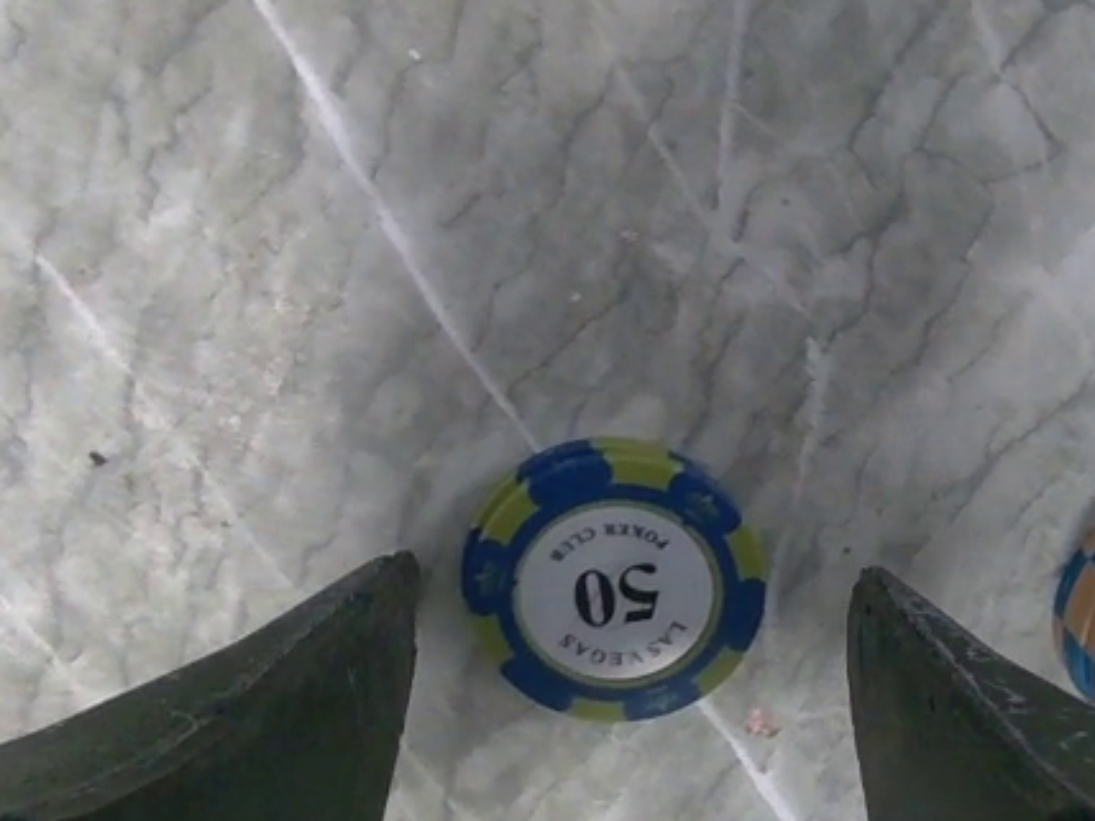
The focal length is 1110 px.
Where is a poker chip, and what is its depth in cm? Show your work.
Location: (612, 561)
Edges: (533, 455), (690, 701)
Size in the image = sqrt((690 - 533)**2 + (701 - 455)**2) = 292 px
Real size ~ 4.2 cm
Distance from the camera = focal length * real size / size in the image = 1110 * 4.2 / 292 = 16.0 cm
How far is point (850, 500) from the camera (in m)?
0.153
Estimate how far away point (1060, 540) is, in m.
0.157
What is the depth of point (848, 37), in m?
0.132
